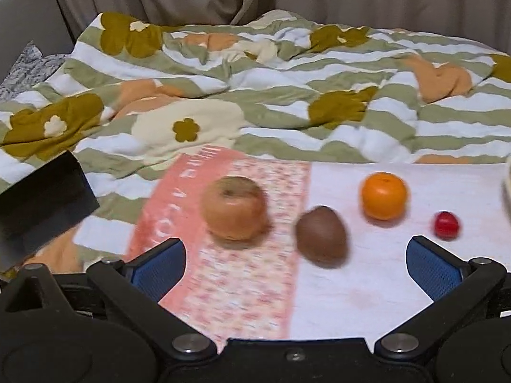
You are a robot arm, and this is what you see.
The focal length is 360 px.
Width-wise, the tangerine located at 382,191 comes in at five centimetres.
Measured in 3D, the distance from the small red fruit located at 445,223 to the tangerine located at 382,191 is eight centimetres.
The distance between the lens and the tangerine located at 382,191 is thirty-eight centimetres.
The estimated depth of the small red fruit located at 445,223 from the camera is thirty-seven centimetres.
